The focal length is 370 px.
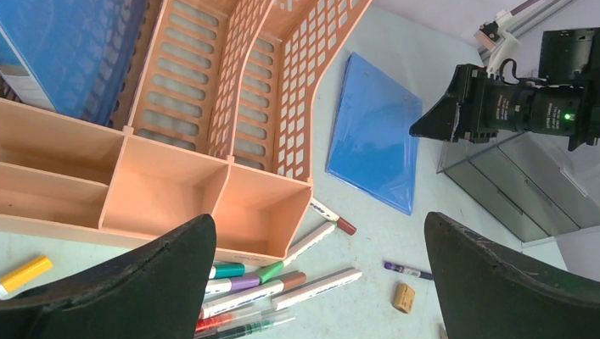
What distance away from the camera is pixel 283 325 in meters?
0.37

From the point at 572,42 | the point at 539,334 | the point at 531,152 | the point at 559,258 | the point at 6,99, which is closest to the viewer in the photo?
the point at 539,334

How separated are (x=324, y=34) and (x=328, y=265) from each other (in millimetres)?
265

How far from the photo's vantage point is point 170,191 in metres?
0.34

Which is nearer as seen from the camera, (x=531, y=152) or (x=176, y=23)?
(x=176, y=23)

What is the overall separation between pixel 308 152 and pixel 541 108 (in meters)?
0.28

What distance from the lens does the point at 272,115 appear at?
0.47 metres

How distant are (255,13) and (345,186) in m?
0.24

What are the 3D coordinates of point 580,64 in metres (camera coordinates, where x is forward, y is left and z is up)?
(0.371, -0.301, 0.112)

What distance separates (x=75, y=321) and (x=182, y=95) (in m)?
0.37

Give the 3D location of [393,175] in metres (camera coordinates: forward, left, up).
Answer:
(0.550, -0.143, -0.009)

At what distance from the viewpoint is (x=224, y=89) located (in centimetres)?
40.0

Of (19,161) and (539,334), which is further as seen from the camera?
(19,161)

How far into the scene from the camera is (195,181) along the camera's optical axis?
1.115ft

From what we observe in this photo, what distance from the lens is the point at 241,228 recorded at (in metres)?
0.39

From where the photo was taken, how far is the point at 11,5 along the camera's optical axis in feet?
0.66

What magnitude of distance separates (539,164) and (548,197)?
0.08m

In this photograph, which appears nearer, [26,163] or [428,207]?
[26,163]

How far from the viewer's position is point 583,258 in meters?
0.76

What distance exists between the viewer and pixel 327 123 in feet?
1.71

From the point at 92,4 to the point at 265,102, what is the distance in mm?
218

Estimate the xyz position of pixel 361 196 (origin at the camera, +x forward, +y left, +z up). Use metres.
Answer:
(0.502, -0.087, -0.037)

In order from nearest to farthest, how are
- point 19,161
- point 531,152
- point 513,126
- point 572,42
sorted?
point 19,161 → point 572,42 → point 513,126 → point 531,152
